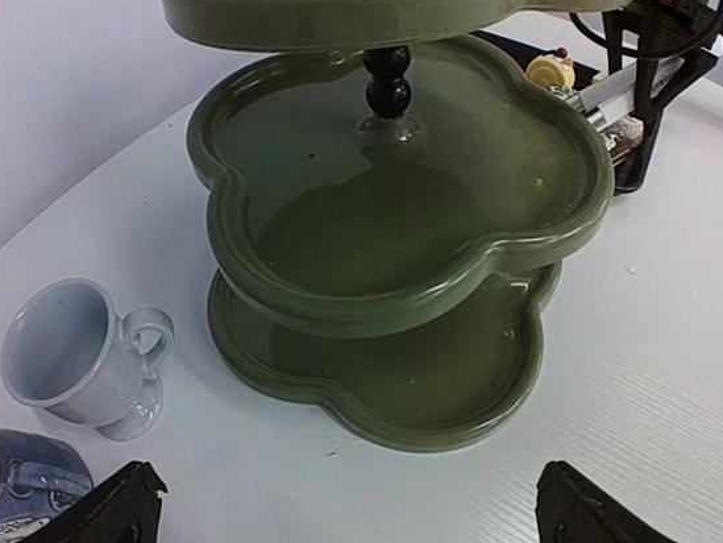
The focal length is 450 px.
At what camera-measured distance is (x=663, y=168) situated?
41.5 centimetres

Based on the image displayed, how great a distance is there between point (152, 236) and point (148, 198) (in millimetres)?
59

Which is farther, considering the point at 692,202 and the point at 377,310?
the point at 692,202

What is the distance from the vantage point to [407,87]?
0.216m

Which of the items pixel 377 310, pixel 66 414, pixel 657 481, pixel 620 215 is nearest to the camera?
pixel 377 310

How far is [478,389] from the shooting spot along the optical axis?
282 millimetres

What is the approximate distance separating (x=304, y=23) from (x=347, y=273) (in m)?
0.116

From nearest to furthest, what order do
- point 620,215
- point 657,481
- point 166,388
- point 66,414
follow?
point 66,414
point 657,481
point 166,388
point 620,215

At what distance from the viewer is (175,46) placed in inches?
19.39

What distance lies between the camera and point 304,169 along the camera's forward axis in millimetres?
231

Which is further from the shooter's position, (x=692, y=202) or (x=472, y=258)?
(x=692, y=202)

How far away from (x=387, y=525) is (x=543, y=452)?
10.8 centimetres

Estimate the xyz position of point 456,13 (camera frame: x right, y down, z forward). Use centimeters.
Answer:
(2.3, -6.1, 9.2)

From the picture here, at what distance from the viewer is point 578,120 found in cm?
22.7

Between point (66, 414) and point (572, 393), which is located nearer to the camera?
point (66, 414)

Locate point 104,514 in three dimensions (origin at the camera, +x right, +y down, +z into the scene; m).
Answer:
(-0.049, 0.047, 0.068)

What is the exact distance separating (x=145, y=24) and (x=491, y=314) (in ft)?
1.636

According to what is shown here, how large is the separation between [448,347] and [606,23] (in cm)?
28.1

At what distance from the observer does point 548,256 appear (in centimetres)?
18.6

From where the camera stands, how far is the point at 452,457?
0.856ft

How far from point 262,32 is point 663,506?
0.333 m

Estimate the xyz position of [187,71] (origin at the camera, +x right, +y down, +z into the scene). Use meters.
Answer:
(-0.232, -0.267, 0.528)

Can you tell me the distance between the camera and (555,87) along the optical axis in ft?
1.476
